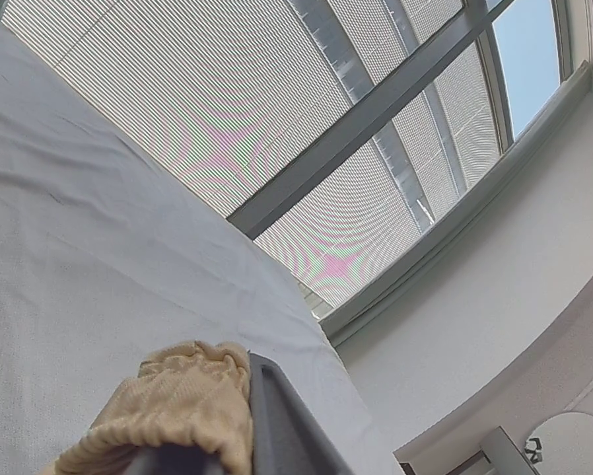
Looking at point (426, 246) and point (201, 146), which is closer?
point (201, 146)

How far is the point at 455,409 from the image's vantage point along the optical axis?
1.814m

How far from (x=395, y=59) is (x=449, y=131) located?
1.850ft

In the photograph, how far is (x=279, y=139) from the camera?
1.469m

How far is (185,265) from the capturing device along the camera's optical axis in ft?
2.459

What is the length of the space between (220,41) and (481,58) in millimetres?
1493

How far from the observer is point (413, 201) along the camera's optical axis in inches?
78.39

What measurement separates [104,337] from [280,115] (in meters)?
1.211

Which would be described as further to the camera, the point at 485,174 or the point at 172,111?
the point at 485,174

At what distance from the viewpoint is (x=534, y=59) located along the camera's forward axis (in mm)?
1941

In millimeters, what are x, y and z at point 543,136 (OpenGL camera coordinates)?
(1760, 629, -2112)

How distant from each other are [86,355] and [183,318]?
25.3cm

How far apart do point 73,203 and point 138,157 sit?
505 mm

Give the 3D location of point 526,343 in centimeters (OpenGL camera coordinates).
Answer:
(129.6, -61.9, -177.3)

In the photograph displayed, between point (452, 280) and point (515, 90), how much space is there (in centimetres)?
129.4

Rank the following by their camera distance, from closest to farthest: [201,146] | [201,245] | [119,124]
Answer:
[201,245]
[119,124]
[201,146]

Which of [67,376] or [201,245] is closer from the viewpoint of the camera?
[67,376]

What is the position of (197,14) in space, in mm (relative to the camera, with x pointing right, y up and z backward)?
(-317, 752, -968)

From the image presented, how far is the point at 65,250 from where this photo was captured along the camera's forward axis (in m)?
0.412

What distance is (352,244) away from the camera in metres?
1.958

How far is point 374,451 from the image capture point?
3.170ft

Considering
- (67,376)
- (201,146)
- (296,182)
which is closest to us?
(67,376)

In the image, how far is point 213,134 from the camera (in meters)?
1.296
